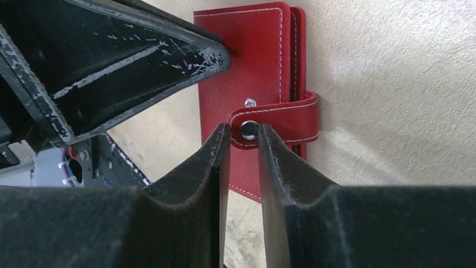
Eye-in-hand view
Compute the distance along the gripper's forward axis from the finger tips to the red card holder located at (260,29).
4.1 centimetres.
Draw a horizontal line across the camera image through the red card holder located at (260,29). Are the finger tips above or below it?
Below.
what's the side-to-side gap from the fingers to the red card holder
Right: 0.8 centimetres.
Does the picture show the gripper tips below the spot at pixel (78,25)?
Yes.
